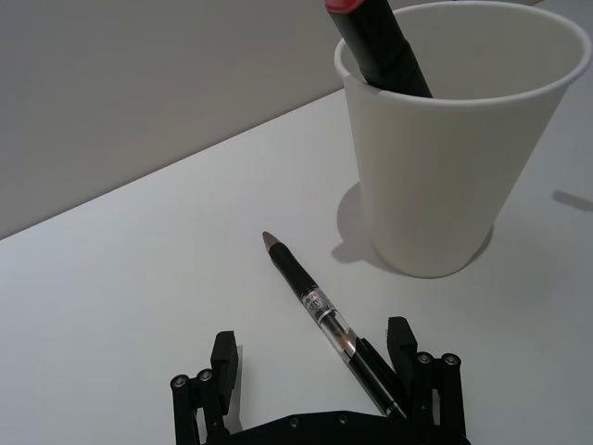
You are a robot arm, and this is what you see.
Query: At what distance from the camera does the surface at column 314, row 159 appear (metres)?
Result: Around 0.281 m.
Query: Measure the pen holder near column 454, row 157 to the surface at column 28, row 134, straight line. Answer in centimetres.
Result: About 25.8 cm apart.
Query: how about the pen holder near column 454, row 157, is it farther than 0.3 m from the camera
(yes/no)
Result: No
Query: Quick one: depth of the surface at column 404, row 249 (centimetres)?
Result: It's about 18.9 cm away.
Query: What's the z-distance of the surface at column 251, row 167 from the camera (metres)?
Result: I'd estimate 0.282 m.
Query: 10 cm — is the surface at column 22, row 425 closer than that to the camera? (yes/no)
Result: No
